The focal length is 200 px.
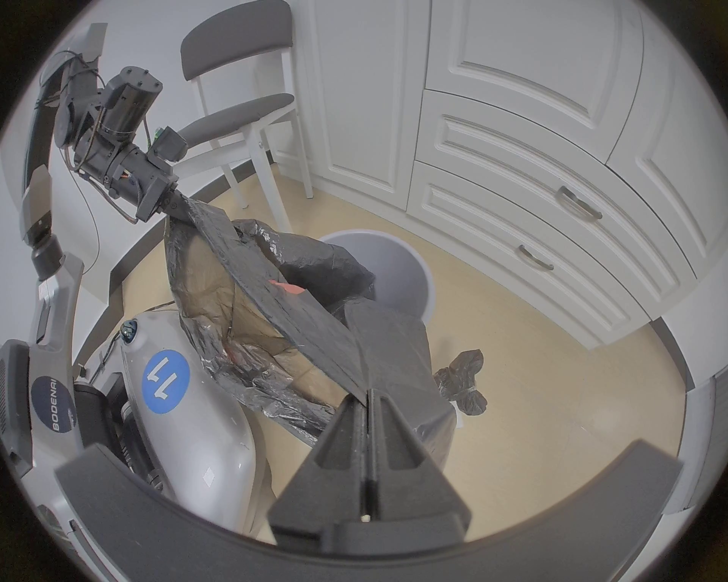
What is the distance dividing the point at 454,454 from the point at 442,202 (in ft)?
2.07

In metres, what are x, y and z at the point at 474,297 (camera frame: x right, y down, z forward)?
(0.331, 0.016, 0.539)

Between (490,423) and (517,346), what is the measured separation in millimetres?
227

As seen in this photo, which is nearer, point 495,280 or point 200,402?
point 200,402

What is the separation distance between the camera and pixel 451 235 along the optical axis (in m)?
0.55

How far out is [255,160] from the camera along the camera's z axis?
1.071ft

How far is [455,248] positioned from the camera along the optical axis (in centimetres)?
58.7

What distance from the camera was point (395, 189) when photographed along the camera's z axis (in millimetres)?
573

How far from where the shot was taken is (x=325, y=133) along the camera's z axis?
56.0 cm

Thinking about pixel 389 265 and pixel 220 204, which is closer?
pixel 389 265

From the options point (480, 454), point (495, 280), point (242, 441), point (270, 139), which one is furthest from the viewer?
point (270, 139)

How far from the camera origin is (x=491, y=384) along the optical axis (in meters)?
0.41

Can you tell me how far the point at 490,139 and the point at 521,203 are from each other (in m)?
0.16

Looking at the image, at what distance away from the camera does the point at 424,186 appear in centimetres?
50.1

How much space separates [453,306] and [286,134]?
94.1 cm

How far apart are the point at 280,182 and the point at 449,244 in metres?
0.89

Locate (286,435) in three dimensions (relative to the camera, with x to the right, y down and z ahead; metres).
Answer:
(-0.174, 0.321, 0.360)

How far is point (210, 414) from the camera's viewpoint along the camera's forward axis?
18.1 cm

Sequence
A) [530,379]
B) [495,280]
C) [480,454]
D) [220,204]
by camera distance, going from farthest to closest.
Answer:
[220,204] > [495,280] > [530,379] > [480,454]

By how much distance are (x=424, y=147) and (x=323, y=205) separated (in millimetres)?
480

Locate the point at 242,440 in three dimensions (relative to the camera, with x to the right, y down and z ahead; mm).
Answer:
(-154, 187, 184)

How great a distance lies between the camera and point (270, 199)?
0.41m

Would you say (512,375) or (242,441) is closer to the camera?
(242,441)
